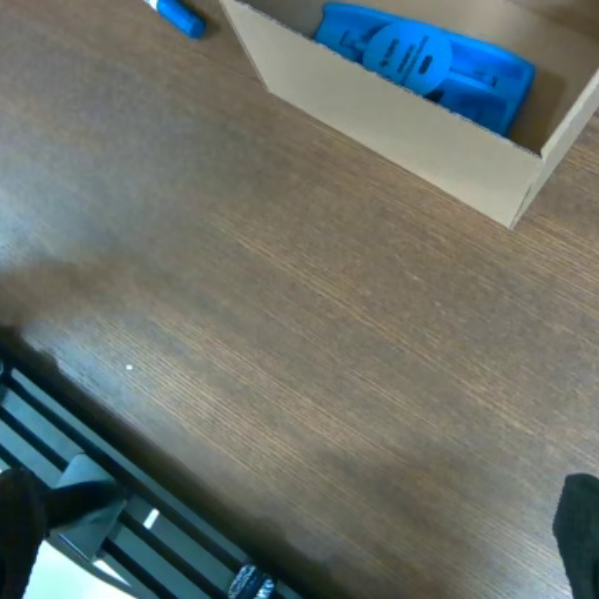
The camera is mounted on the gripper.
(1) Sideways adjustment for the blue pen seen at (197, 27)? I need it in cm.
Solution: 7.9 centimetres to the left.
(2) Is the blue pen seen at (197, 27) beyond where the jaws end up after a 70 centimetres advance along their pointing direction?
Solution: No.
